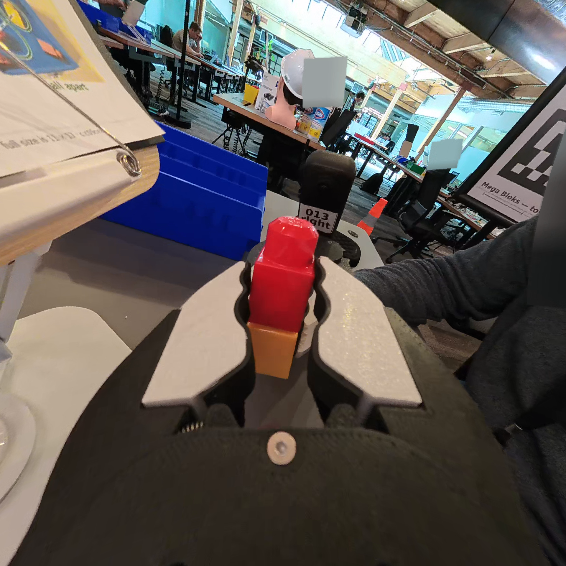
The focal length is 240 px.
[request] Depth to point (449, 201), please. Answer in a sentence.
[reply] The camera sees point (449, 201) at a depth of 286.0 cm.
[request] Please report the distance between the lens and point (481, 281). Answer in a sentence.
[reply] Point (481, 281) sits 37.8 cm from the camera.
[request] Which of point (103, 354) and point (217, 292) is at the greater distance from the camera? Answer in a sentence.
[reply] Seen from the camera, of point (103, 354) and point (217, 292) the further one is point (103, 354).
